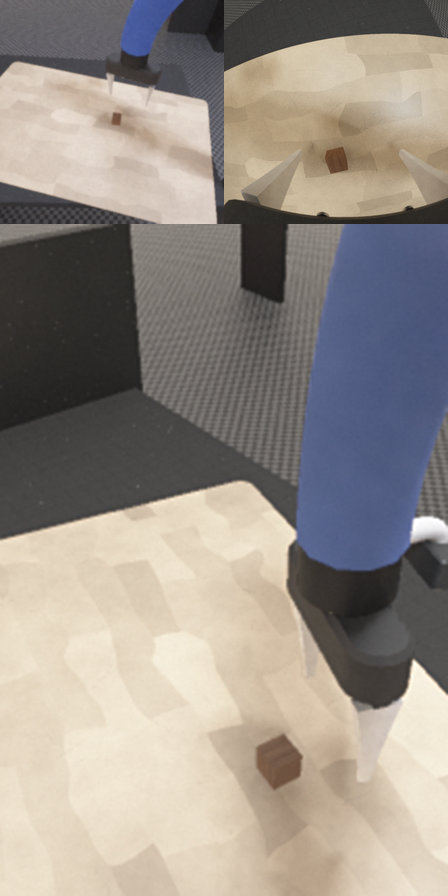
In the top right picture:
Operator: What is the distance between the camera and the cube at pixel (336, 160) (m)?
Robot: 0.168
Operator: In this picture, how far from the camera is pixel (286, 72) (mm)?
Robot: 176
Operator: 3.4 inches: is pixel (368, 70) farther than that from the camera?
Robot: Yes
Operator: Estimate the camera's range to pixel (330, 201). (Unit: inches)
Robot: 8.3
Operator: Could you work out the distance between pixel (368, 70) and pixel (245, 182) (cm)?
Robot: 31.4
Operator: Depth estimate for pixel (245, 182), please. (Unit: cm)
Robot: 21.2
